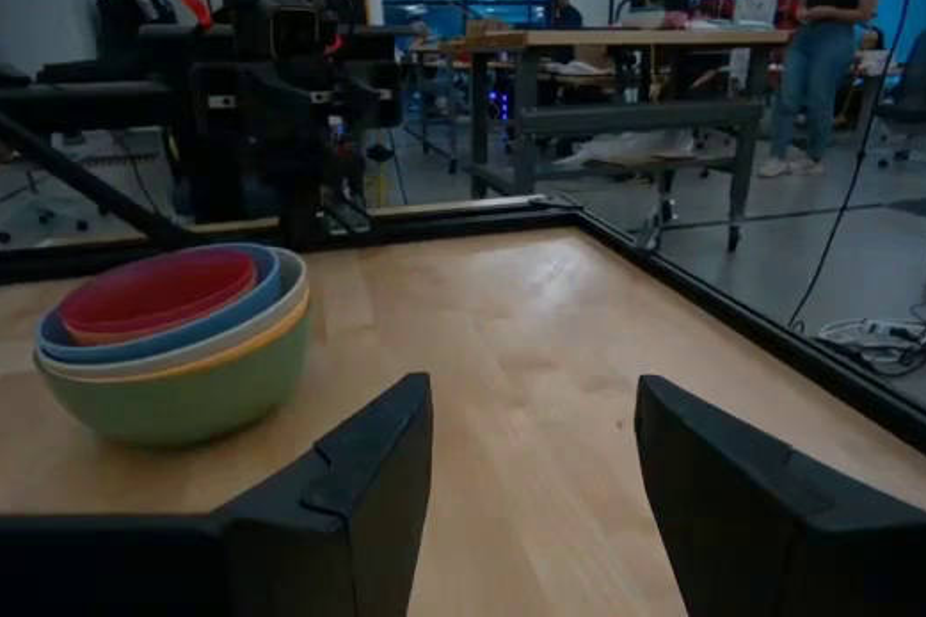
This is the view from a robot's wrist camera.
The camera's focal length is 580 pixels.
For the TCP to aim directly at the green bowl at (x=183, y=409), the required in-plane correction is 183 mm left and 128 mm down.
